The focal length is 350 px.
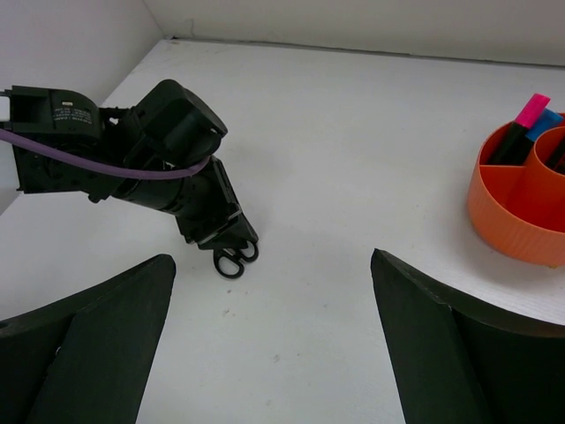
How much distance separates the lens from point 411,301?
0.102 metres

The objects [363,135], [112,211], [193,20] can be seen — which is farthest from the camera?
[193,20]

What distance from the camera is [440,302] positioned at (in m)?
0.087

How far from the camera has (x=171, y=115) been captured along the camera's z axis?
0.293 m

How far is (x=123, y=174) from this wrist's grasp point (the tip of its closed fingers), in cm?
19.5

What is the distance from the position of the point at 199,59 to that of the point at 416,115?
49.2 centimetres

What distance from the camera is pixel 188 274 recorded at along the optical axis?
1.611ft

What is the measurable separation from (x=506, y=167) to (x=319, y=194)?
234 millimetres

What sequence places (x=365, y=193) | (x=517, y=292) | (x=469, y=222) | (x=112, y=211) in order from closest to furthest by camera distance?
(x=517, y=292)
(x=469, y=222)
(x=365, y=193)
(x=112, y=211)

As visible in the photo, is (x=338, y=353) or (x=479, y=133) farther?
(x=479, y=133)

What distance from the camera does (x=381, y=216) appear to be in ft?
1.514

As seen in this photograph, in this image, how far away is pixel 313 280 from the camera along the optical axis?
1.444 ft

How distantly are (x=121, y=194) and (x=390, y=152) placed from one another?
1.213 feet

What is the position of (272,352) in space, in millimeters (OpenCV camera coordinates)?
(-14, 161, 408)

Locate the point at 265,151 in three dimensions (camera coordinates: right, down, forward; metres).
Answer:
(-0.031, -0.104, 0.576)

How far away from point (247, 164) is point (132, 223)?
21.0 cm

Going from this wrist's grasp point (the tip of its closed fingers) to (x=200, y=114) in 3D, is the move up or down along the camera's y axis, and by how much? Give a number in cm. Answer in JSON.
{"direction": "up", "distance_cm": 10.5}

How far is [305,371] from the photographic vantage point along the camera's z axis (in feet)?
1.271

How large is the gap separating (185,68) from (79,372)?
79.0 centimetres

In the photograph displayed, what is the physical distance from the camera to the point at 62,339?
0.075m

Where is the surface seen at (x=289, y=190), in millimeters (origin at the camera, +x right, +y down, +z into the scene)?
(7, -36, 523)

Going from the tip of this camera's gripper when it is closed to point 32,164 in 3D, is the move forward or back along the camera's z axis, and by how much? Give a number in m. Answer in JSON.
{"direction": "forward", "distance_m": 0.107}

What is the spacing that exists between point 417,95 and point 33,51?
2.375ft

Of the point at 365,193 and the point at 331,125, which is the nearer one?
the point at 365,193

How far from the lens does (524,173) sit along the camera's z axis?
1.139ft

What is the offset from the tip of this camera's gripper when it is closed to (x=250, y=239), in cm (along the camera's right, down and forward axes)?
(-4.0, 1.4, 31.3)

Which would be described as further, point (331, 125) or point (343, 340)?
point (331, 125)
